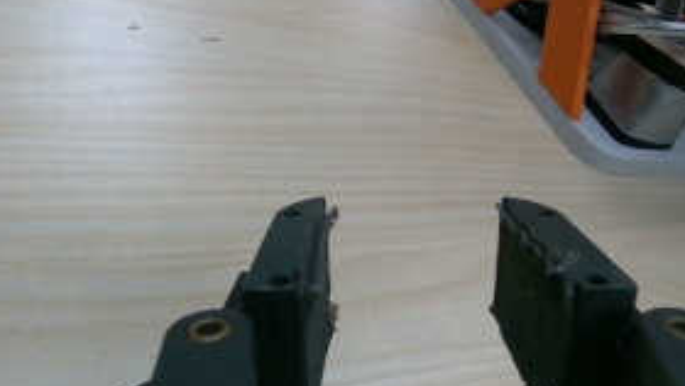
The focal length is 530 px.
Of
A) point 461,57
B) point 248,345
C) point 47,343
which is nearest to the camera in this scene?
point 248,345

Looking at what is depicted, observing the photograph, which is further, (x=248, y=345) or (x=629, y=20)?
(x=629, y=20)

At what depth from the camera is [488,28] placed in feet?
1.161

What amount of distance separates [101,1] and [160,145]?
0.303ft

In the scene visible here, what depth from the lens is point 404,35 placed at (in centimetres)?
32.3

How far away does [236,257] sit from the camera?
0.567ft

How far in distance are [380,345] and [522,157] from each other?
5.84 inches

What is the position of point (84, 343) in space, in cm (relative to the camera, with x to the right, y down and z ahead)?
(-6.7, 3.9, 14.0)

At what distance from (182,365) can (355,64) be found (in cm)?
23.5

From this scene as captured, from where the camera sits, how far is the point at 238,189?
193mm

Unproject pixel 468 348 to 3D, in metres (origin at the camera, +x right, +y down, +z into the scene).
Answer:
(0.043, 0.053, 0.177)

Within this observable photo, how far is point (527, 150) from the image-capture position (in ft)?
0.914

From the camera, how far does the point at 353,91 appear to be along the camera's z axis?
0.262m

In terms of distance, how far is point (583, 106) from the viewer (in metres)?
0.315

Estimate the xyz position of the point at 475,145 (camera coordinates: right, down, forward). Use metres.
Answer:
(0.068, -0.024, 0.265)

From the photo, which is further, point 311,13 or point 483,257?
point 311,13

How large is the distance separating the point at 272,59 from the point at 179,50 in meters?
0.043

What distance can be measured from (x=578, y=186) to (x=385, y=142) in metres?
0.110

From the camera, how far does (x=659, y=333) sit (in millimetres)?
63

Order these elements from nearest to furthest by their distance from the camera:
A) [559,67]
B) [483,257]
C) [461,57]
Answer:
[483,257] < [559,67] < [461,57]

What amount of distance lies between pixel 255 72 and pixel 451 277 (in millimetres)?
127

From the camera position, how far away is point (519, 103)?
312 millimetres

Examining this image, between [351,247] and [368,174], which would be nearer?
[351,247]
